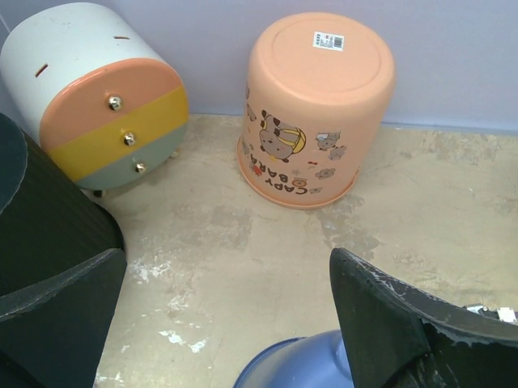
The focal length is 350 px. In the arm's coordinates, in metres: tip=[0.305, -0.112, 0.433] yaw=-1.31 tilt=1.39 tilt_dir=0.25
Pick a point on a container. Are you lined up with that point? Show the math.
Container: pixel (320, 64)
Where the gripper would land if lowered straight down: (227, 362)
Offset right in the image ≈ 0.116 m
Offset up in the image ≈ 0.338 m
Image right, in the arm's axes = (cos(yaw), sin(yaw)) = (cos(-1.31), sin(-1.31)) = (0.258, -0.966)
Image up, in the arm's axes = (-sin(yaw), cos(yaw)) = (0.966, 0.258)
Move = offset right * image right + offset up * image up = 0.116 * (0.258, -0.966) + 0.338 * (0.966, 0.258) = (0.356, -0.025) m
Goal = tip + move = (0.305, -0.112) + (0.356, -0.025) = (0.661, -0.137) m
Distance to move = sqrt(0.356^2 + (-0.025)^2) = 0.357 m
Lined up (within 0.02 m)? 0.357 >= 0.02, so no
